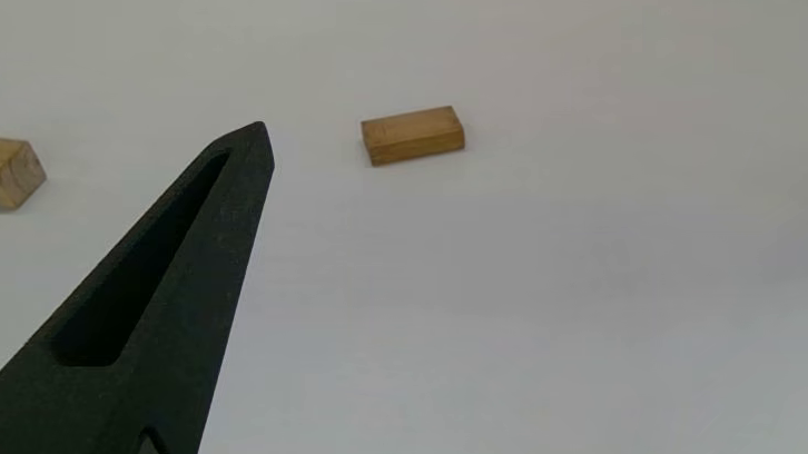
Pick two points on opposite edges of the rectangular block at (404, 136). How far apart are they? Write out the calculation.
True size: about 6.2 cm
Edges: (364, 145), (462, 125)
Size in the image = sqrt((462 - 364)^2 + (145 - 125)^2) = 100 px
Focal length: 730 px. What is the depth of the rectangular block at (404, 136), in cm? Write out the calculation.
Depth = focal length * true size / size in the image = 730 * 6.2 / 100 = 45.3 cm
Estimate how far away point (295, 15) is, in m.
0.587
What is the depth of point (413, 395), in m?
0.331
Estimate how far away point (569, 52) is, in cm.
54.4
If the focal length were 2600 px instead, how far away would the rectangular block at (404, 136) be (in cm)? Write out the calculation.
Depth = focal length * true size / size in the image = 2600 * 6.2 / 100 = 161.2 cm
